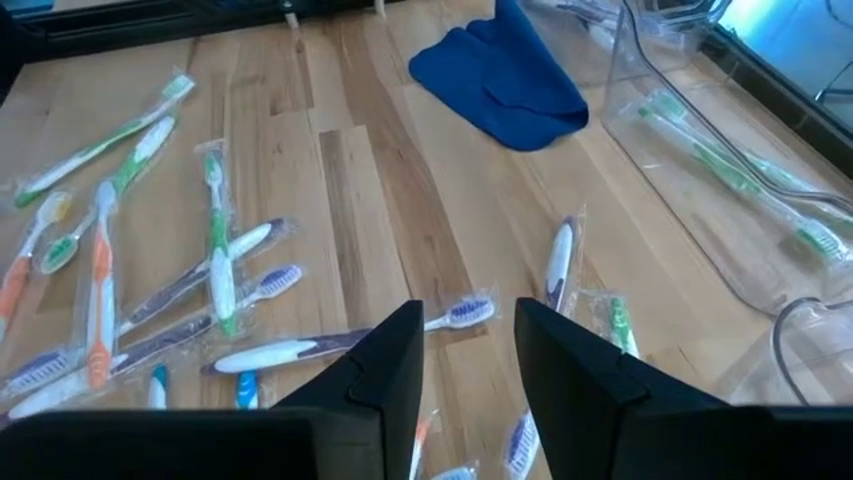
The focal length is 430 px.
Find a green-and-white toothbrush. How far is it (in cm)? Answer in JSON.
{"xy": [176, 91], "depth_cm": 42.9}
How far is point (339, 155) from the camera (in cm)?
38.1
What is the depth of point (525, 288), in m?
0.296
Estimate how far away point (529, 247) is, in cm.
31.6
